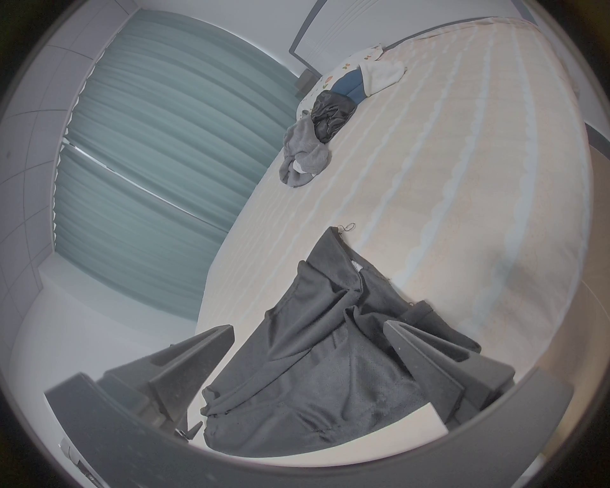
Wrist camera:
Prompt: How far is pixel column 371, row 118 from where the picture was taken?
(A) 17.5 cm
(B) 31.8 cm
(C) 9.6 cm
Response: B

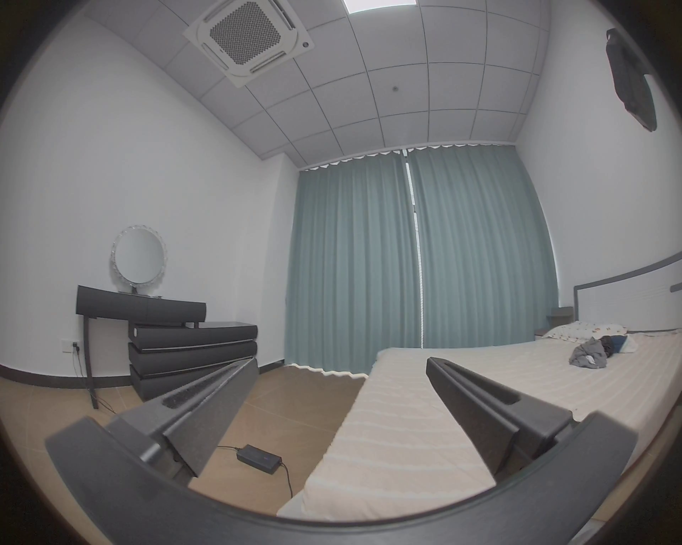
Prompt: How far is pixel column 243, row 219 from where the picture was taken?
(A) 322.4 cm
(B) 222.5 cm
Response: B

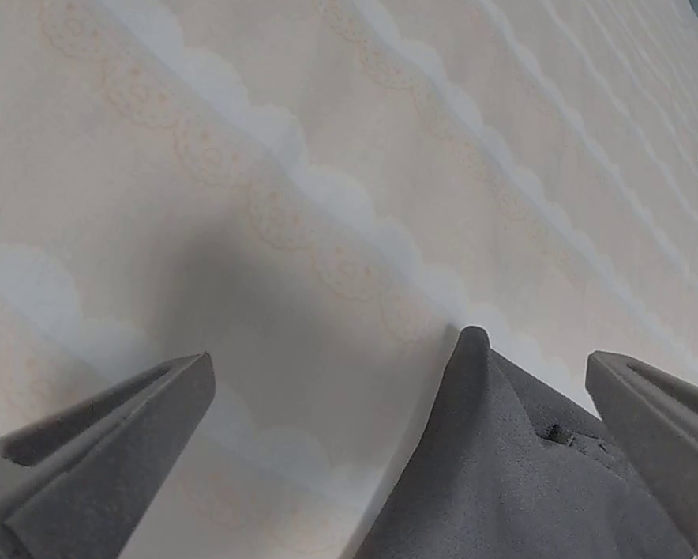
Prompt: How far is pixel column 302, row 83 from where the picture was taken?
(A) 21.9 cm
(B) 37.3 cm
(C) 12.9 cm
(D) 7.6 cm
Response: C

